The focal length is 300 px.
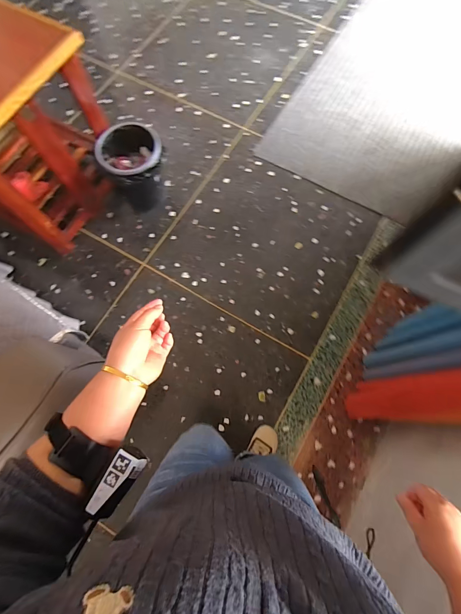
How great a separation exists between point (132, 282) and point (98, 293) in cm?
16.0

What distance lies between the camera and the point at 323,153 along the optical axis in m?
1.52

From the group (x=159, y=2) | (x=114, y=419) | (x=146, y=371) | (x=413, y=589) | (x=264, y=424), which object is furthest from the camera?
(x=159, y=2)

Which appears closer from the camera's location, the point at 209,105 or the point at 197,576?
the point at 197,576

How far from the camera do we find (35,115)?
100.7cm

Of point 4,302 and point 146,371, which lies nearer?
point 146,371

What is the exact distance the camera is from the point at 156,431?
3.881 feet

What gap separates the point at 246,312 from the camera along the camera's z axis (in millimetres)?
1334

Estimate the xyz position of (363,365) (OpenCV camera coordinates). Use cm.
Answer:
(54.8, 24.0, 124.1)

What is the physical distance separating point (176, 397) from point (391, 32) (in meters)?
2.22

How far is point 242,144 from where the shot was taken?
1.57 m

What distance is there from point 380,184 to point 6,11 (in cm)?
170.6

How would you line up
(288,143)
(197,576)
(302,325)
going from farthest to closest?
(288,143) → (302,325) → (197,576)

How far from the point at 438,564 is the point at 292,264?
3.740 feet

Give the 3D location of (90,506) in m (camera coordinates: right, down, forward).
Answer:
(-0.139, 0.198, 0.296)

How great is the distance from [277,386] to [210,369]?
28.6 centimetres

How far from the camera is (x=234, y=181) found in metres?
1.51

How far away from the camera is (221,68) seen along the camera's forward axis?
1.70 metres

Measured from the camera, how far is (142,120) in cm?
158.9

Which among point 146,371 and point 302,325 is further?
point 302,325

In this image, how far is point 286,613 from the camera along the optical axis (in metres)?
0.17

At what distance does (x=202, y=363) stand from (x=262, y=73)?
160.8cm

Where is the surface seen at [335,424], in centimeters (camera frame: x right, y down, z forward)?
(41.8, 46.9, 120.0)
